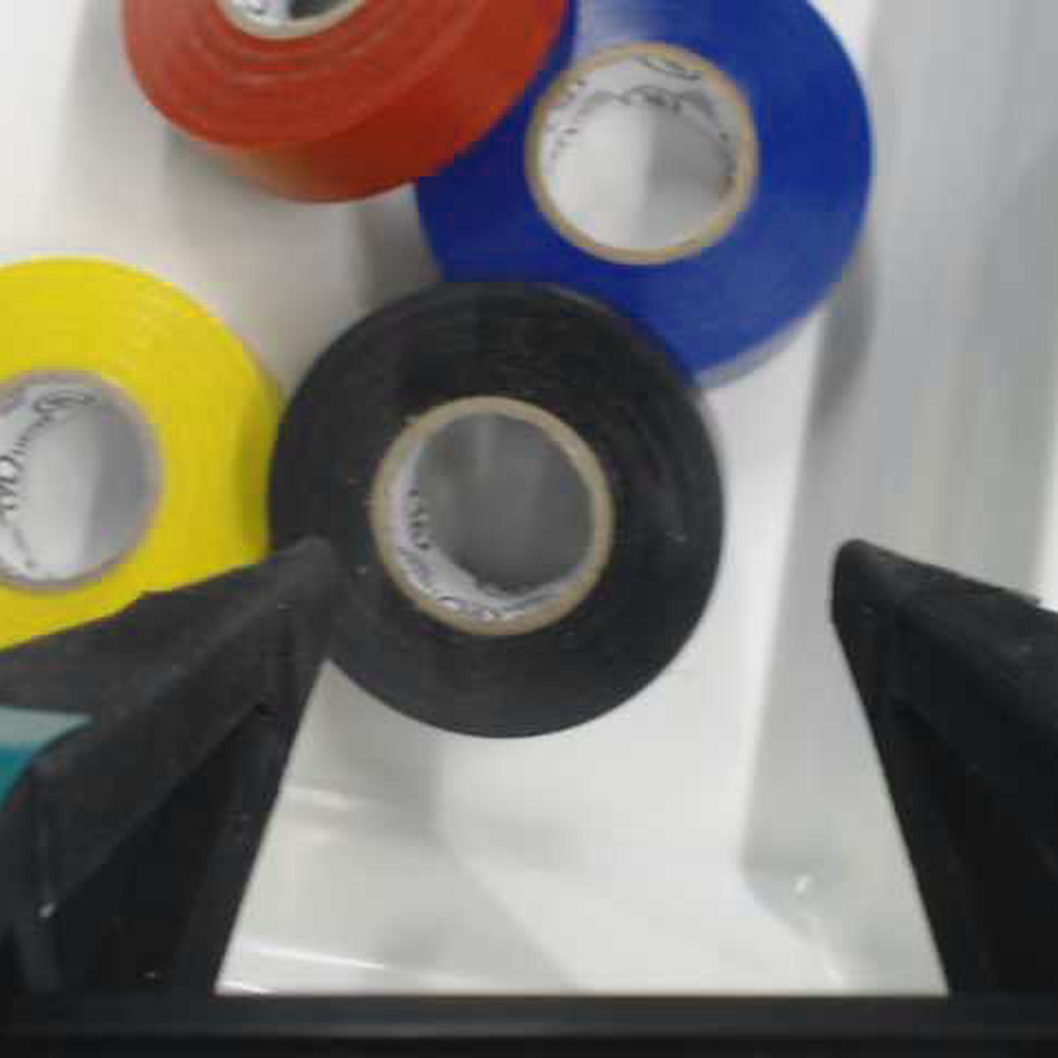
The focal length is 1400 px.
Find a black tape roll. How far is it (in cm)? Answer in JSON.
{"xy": [519, 660], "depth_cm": 21.2}
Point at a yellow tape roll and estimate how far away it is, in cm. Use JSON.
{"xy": [58, 336], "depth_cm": 22.8}
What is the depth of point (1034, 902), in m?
0.125
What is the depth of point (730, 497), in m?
0.237
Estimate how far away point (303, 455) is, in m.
0.210
